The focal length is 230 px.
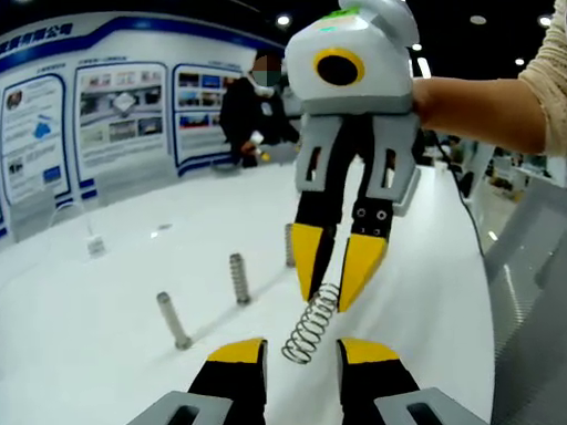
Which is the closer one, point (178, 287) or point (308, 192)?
point (308, 192)

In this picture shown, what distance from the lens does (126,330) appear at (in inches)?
7.35

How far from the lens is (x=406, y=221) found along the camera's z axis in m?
0.441

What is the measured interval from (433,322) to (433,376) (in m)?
0.068

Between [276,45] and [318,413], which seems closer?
[318,413]

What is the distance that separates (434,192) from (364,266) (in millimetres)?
752

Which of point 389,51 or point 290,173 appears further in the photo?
point 290,173

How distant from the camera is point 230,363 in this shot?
79 mm

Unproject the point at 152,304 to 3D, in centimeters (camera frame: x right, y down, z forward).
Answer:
(-15.8, 10.6, 23.2)

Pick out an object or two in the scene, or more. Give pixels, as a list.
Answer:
- spring [310,323]

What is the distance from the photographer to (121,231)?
0.477 metres

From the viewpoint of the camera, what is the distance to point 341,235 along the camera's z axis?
39.7cm

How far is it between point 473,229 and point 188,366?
1.773 ft

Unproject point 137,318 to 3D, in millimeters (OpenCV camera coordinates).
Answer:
(-167, 115, 208)

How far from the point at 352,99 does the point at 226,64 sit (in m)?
2.868

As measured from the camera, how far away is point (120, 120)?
1598 mm

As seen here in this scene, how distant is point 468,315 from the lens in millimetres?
172

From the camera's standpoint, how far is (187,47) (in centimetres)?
188.9
